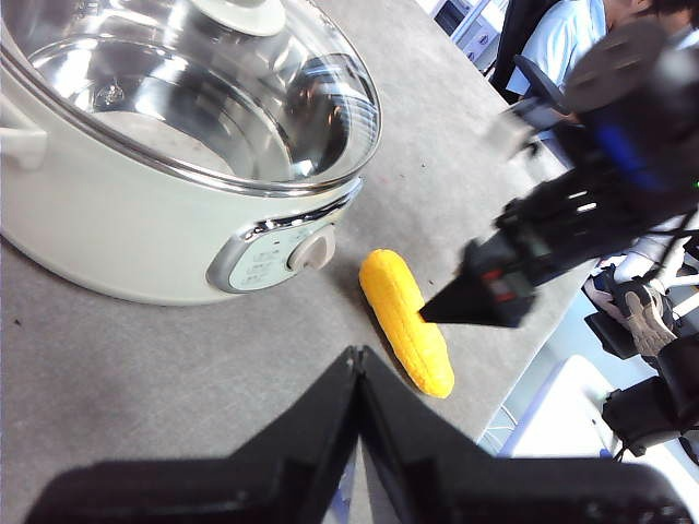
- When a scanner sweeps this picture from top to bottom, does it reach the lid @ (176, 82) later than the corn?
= no
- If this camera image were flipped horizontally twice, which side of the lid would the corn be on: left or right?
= right
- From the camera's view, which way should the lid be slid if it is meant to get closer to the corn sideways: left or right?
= right
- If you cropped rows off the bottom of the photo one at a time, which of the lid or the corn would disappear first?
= the corn
